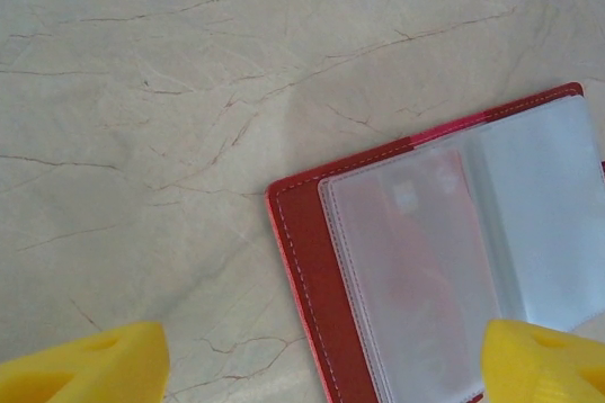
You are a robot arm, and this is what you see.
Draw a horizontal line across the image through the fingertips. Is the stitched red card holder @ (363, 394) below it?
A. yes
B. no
A.
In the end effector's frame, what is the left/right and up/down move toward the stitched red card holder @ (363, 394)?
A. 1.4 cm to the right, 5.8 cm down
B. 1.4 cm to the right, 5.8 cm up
A.
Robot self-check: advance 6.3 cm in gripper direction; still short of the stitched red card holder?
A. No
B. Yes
A.
